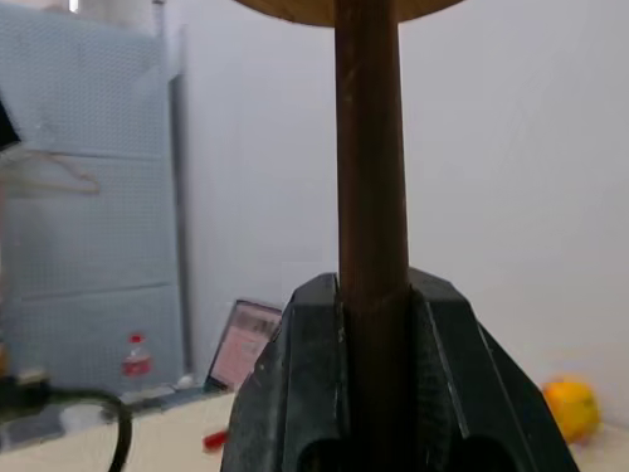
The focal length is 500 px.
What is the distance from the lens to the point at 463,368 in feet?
0.211

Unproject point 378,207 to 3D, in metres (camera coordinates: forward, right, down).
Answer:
(0.081, 0.010, -0.005)

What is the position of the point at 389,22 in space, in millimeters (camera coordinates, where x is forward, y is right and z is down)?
(93, 14, -40)

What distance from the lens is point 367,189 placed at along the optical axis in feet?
0.268

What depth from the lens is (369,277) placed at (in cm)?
8.0

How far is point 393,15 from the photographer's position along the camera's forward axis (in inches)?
3.72

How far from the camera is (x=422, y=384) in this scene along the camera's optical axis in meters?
0.072

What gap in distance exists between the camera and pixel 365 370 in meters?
0.077

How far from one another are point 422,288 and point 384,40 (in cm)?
4.5

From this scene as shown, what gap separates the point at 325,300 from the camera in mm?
76

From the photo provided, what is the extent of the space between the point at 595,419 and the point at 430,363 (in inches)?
25.90

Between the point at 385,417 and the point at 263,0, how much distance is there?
10.3 centimetres

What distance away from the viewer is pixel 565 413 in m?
0.595

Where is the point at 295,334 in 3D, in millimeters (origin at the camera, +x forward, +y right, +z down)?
(70, -3, 14)

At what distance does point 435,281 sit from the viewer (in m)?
0.084
